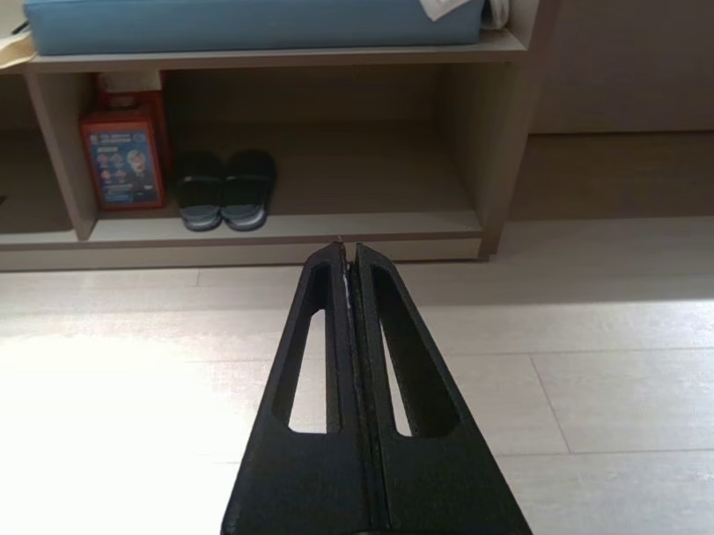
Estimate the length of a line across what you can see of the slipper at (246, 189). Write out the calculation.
Physical size ≈ 10.0 cm
Edge pixels: (223, 186), (270, 194)
Apparent size = √((270 − 223)² + (194 − 186)²) = 48 px
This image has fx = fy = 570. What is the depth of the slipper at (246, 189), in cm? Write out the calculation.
Distance from the camera = focal length × physical size ÷ apparent size = 570 × 10.0 ÷ 48 = 118.8 cm
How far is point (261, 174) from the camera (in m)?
1.236
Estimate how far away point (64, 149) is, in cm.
102.0
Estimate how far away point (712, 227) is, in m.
1.250
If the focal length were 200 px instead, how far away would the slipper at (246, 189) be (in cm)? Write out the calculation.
Distance from the camera = focal length × physical size ÷ apparent size = 200 × 10.0 ÷ 48 = 41.7 cm
